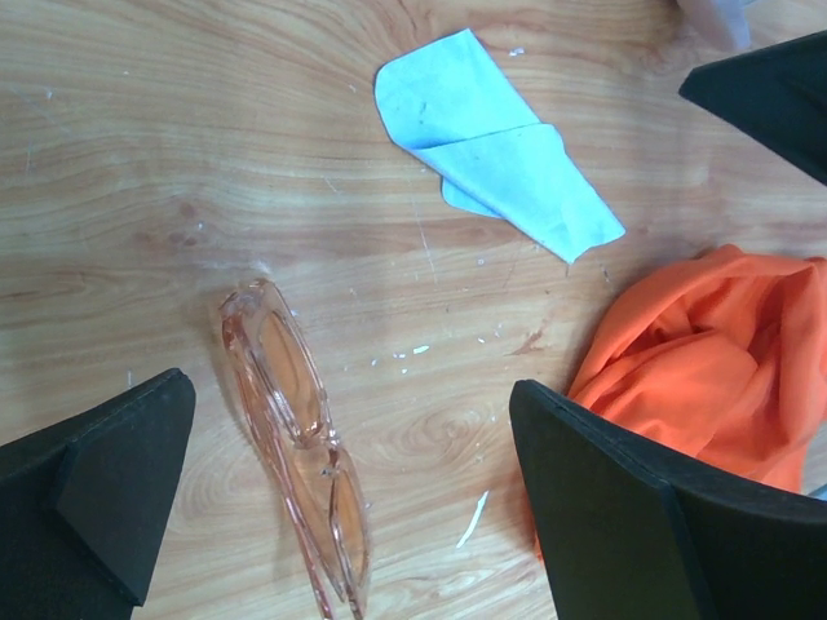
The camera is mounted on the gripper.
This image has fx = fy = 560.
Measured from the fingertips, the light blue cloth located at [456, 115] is 16 cm away.
